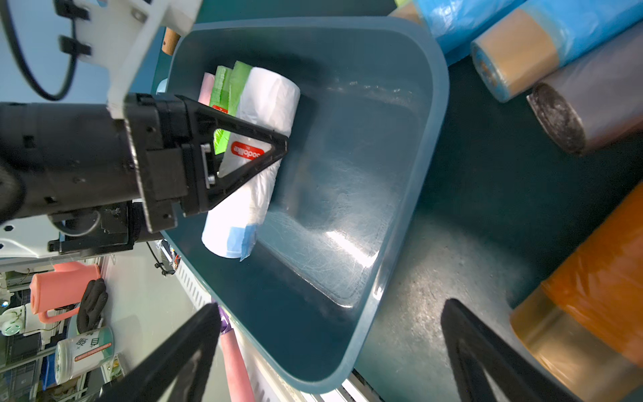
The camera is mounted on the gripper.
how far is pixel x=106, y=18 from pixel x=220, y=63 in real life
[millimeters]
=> 226
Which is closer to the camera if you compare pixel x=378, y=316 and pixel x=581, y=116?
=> pixel x=581, y=116
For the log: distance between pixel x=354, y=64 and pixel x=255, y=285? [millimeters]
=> 226
